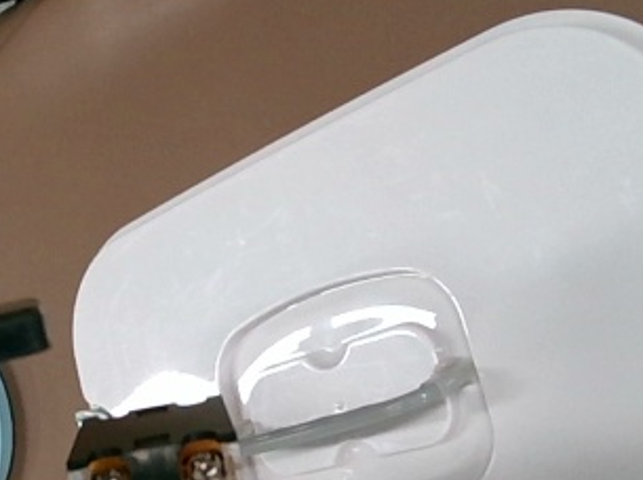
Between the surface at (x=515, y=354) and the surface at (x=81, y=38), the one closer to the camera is the surface at (x=515, y=354).
